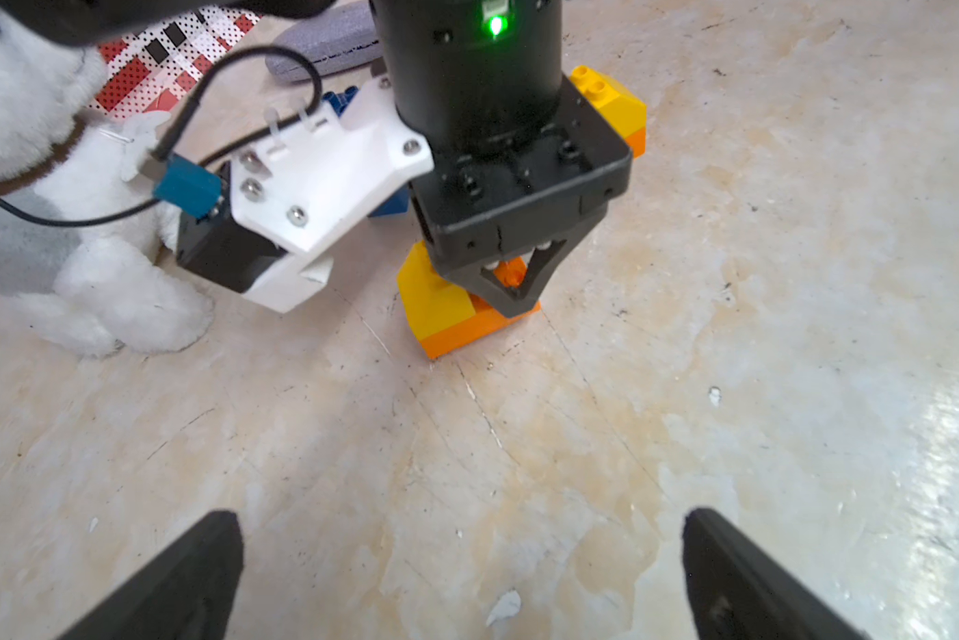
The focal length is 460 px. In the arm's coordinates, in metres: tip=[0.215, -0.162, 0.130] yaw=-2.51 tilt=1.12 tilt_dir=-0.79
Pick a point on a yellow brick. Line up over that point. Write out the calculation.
Yellow brick: at (438, 304)
Where the gripper would land: (548, 580)
Offset right in the picture ≈ -0.033 m
Offset up in the picture ≈ 0.105 m
Picture right, in the arm's axes = (cos(yaw), sin(yaw)) = (cos(-2.51), sin(-2.51)) = (-0.807, -0.590)
Picture up, in the arm's axes = (-sin(yaw), cos(yaw)) = (0.590, -0.807)
Move = offset right × picture right + offset up × picture up = -0.033 × (-0.807, -0.590) + 0.105 × (0.590, -0.807) = (0.089, -0.065) m
Goal = tip + move = (0.215, -0.162) + (0.089, -0.065) = (0.304, -0.227) m
Distance to move = √(0.089² + (-0.065)²) = 0.110 m
Lined up before moving (within 0.02 m)? 0.110 ≥ 0.02, so no
